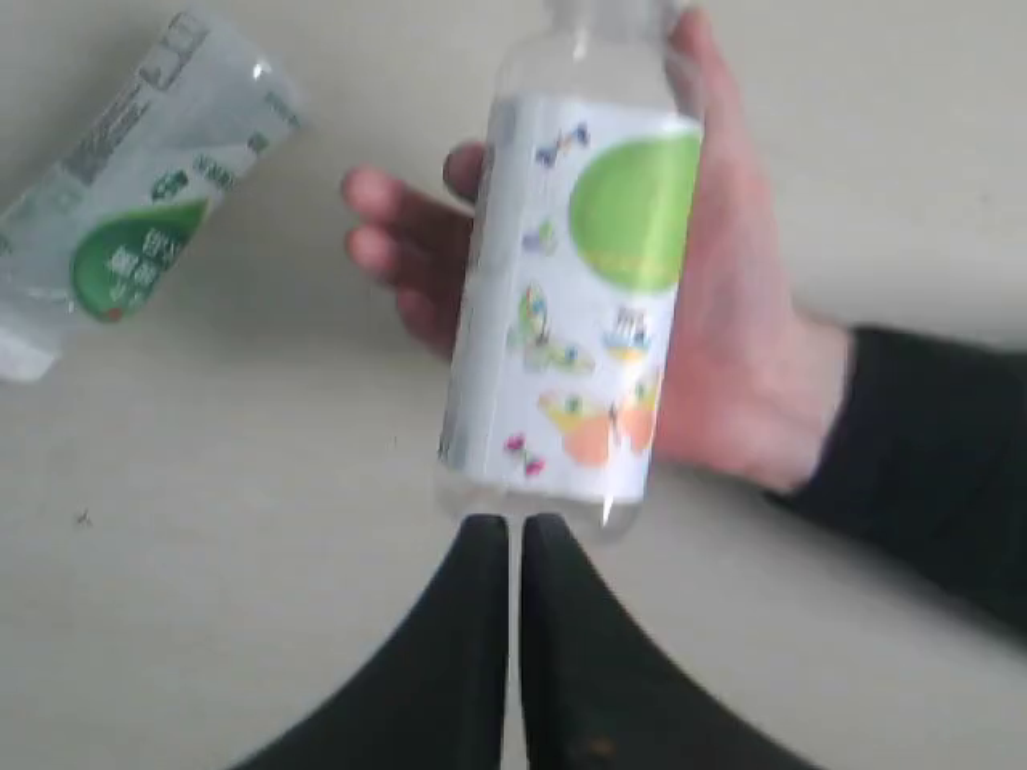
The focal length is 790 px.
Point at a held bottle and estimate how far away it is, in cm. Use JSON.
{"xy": [578, 273], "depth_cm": 18.4}
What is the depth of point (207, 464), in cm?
36.5
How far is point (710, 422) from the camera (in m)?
0.250
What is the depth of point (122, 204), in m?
0.312
